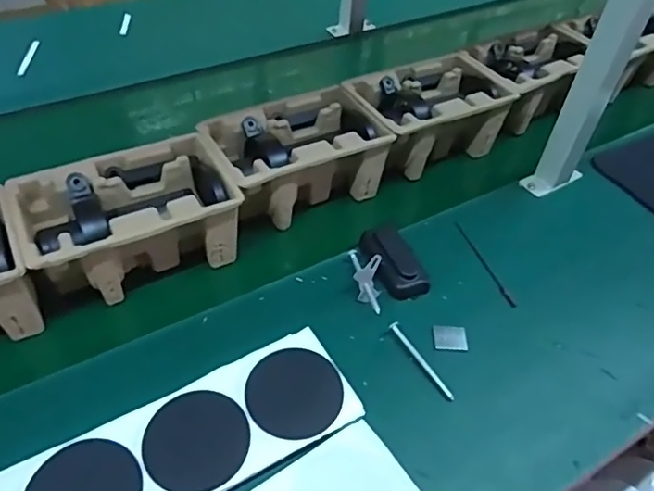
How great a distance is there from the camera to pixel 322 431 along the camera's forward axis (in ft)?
1.673

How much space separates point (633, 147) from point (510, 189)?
252 mm

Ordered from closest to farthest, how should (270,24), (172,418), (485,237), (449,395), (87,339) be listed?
(172,418)
(449,395)
(87,339)
(485,237)
(270,24)

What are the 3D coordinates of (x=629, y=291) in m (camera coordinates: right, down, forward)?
(0.385, 0.058, 0.688)

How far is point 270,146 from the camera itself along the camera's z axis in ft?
2.240

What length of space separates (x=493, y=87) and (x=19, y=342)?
0.719m

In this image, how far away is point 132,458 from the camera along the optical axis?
1.557ft

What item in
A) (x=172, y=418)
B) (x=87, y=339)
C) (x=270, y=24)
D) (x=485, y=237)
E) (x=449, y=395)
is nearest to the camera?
(x=172, y=418)

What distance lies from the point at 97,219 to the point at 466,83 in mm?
576

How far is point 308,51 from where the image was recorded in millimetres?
1089

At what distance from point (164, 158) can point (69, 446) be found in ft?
1.100

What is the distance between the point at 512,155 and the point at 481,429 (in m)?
0.518

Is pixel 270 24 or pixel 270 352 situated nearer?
pixel 270 352

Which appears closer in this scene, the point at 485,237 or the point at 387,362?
the point at 387,362

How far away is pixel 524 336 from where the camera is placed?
2.015 ft

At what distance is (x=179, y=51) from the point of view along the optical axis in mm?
1104

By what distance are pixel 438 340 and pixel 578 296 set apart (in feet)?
0.690

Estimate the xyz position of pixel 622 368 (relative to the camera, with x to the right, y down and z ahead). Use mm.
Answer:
(324, 135, 593)

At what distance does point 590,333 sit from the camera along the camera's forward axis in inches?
24.80

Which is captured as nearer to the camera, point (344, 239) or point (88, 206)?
point (88, 206)

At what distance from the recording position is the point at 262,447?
492 mm

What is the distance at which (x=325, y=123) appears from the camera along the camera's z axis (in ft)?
2.451

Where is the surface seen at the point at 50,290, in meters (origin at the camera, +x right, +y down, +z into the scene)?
(-0.311, 0.051, 0.608)
